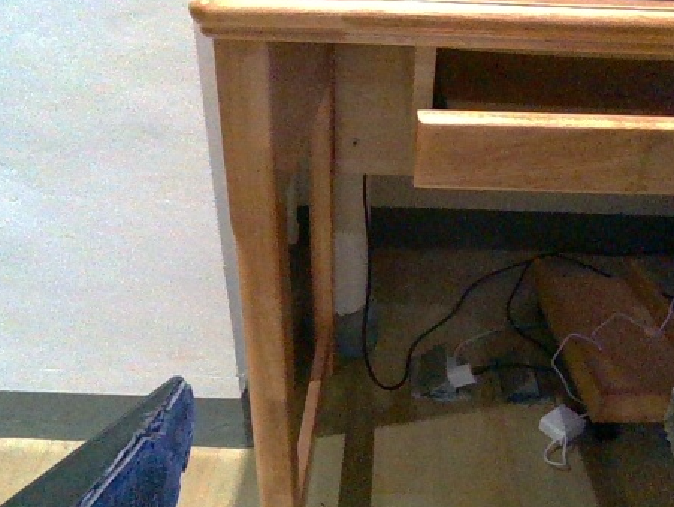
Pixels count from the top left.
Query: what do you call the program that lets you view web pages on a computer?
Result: a web browser
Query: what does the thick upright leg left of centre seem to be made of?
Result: it looks like it's made of wood.
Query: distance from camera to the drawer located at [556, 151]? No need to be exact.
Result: Approximately 35 cm.
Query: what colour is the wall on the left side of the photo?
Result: white or off-white
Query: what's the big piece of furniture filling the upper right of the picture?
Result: a desk
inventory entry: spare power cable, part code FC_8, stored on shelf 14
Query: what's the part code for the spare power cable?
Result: the part code is FC_8.
